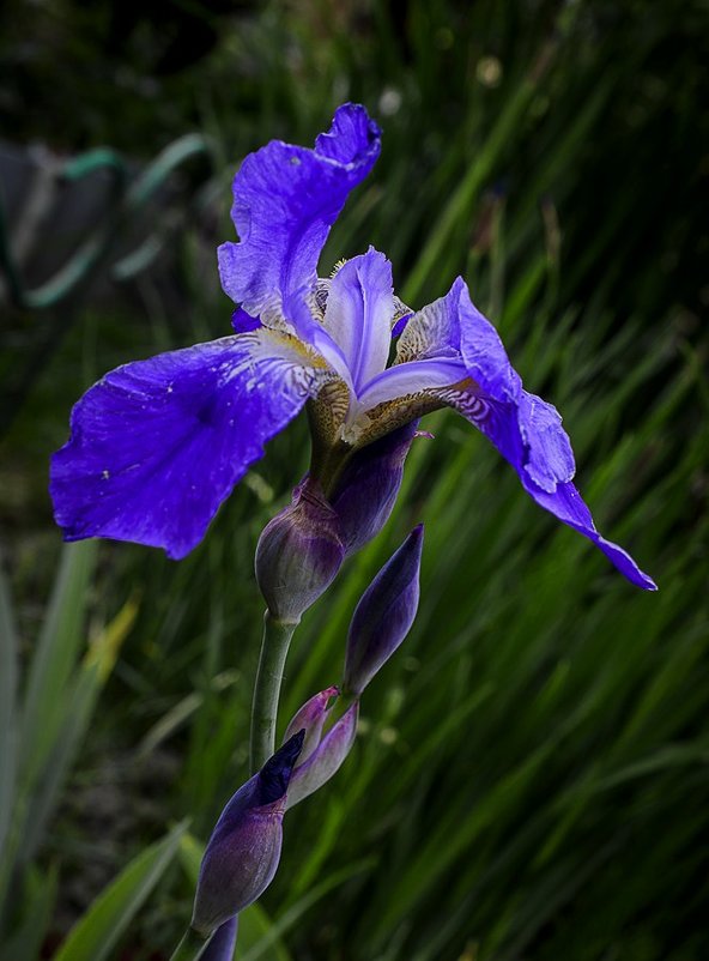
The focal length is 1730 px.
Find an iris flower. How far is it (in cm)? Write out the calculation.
Pixel: (295, 362)
Endpoints: (55, 458), (491, 328)
Apparent size = √((491 − 55)² + (458 − 328)²) = 455 px
Physical size ≈ 8.9 cm
Depth = focal length × physical size / apparent size = 1730 × 8.9 / 455 = 33.8 cm
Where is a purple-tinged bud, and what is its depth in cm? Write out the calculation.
Pixel: (244, 844)
Endpoints: (204, 935), (300, 731)
Apparent size = √((300 − 204)² + (935 − 731)²) = 225 px
Physical size ≈ 4.4 cm
Depth = focal length × physical size / apparent size = 1730 × 4.4 / 225 = 33.8 cm
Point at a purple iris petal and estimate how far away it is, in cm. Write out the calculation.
Pixel: (523, 427)
Endpoints: (444, 297), (650, 590)
Apparent size = √((650 − 444)² + (590 − 297)²) = 358 px
Physical size ≈ 6.8 cm
Depth = focal length × physical size / apparent size = 1730 × 6.8 / 358 = 32.9 cm
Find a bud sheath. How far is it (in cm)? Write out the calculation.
Pixel: (383, 615)
Endpoints: (349, 694), (422, 525)
Apparent size = √((422 − 349)² + (694 − 525)²) = 184 px
Physical size ≈ 4.0 cm
Depth = focal length × physical size / apparent size = 1730 × 4.0 / 184 = 37.6 cm
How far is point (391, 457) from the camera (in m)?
0.345
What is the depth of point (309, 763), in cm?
35.6
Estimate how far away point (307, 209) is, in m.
0.345
